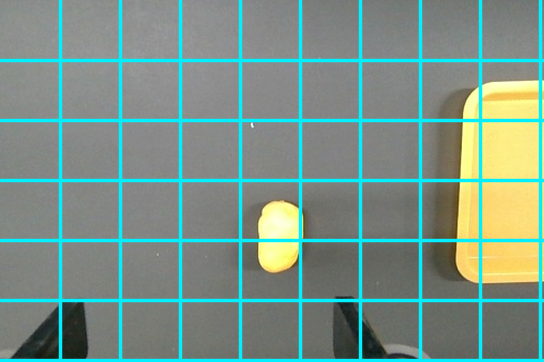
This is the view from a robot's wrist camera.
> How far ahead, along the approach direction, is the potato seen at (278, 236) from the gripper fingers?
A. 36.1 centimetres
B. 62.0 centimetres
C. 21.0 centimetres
A.
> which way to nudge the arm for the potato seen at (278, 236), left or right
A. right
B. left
A.
